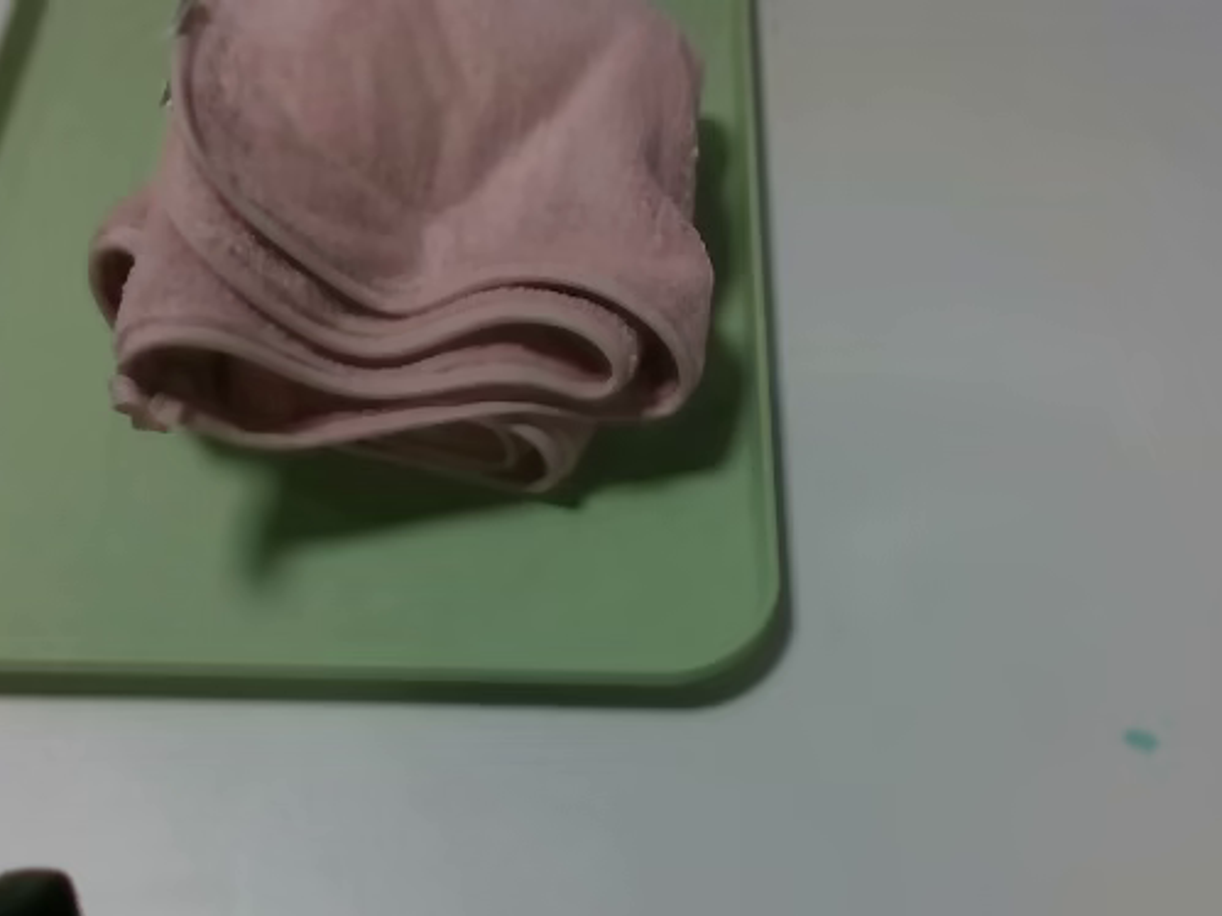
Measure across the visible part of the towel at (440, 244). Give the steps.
Real size: about 15.9 cm
Edge pixels: (94, 244), (704, 244)
Size in pixels = 704 - 94 = 610 px
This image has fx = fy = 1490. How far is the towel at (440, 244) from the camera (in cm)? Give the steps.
Depth = focal length * real size / size in pixels = 1490 * 15.9 / 610 = 38.8 cm
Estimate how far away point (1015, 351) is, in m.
0.45
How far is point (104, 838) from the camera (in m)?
0.36
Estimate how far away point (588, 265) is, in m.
0.39
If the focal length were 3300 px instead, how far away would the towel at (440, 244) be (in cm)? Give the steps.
Depth = focal length * real size / size in pixels = 3300 * 15.9 / 610 = 86.0 cm
